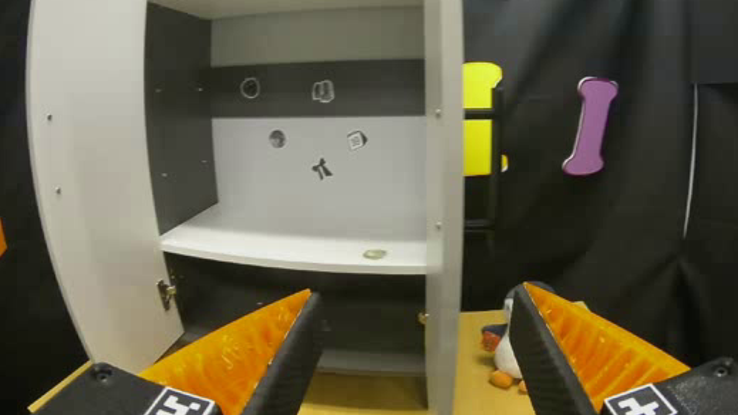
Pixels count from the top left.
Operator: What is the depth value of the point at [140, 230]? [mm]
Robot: 679 millimetres
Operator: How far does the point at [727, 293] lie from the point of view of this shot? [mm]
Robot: 862 millimetres
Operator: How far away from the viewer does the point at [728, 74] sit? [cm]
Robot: 79.1 centimetres
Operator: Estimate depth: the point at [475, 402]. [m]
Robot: 0.688 metres
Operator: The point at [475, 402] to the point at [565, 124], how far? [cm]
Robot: 81.0 centimetres
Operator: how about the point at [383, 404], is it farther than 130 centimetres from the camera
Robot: No
